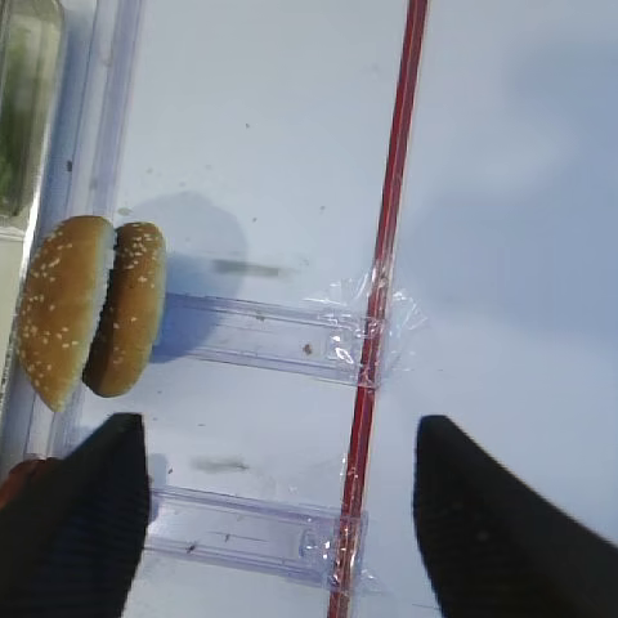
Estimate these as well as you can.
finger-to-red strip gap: 23.9 cm
